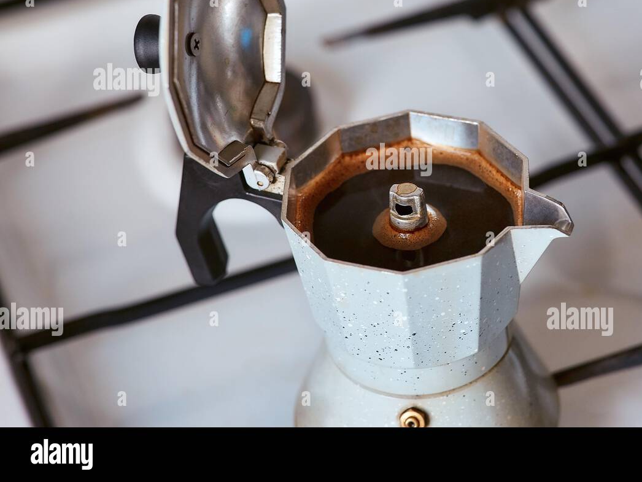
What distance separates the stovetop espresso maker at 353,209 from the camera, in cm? 54.1
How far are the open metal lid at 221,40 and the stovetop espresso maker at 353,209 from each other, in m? 0.078
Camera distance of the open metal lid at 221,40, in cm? 54.1
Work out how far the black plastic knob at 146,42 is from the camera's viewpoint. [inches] 20.3
